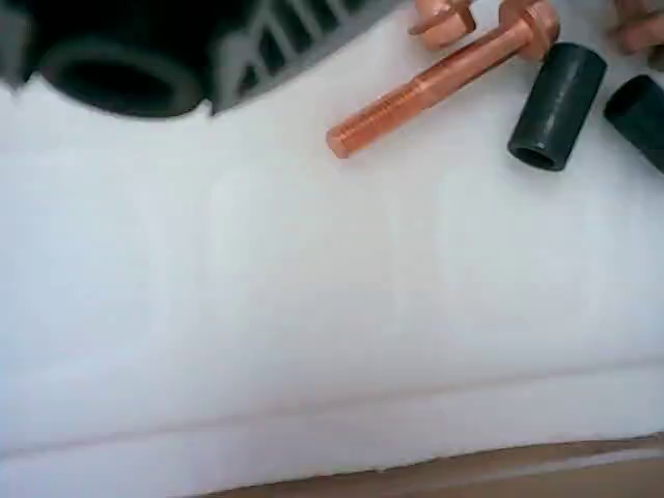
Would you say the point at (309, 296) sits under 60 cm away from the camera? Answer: yes
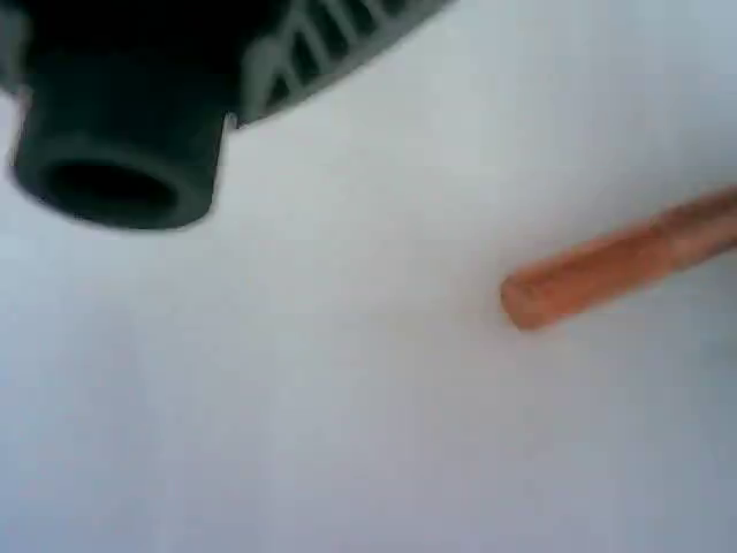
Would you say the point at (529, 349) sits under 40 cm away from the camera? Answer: yes
